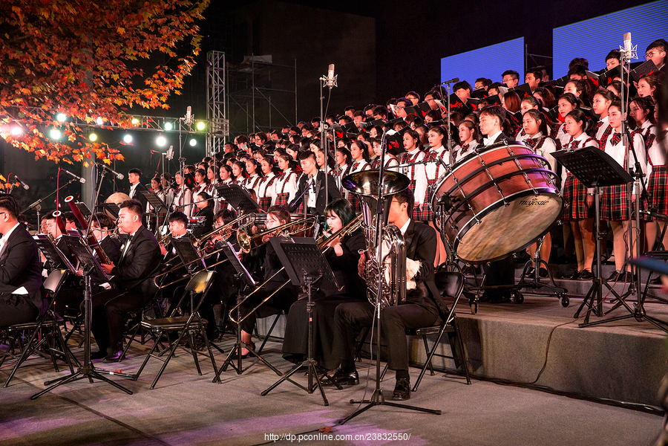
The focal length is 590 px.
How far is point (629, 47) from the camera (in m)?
4.97
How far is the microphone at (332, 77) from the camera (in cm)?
677.7
